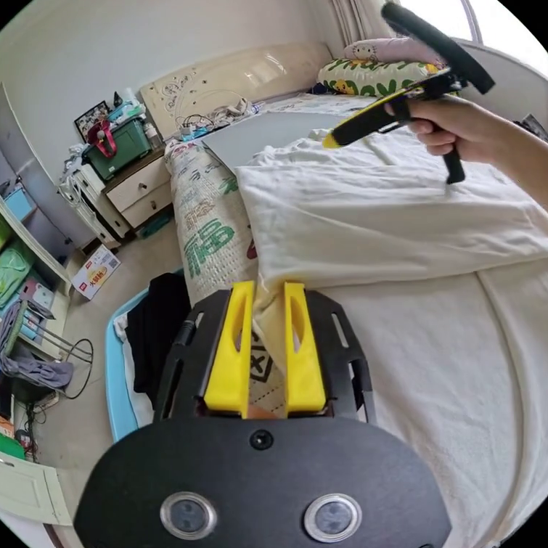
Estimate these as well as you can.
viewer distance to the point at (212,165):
71 cm
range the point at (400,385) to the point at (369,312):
7 cm
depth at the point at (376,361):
15 cm
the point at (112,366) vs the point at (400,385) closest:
the point at (400,385)
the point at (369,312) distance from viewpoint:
18 cm
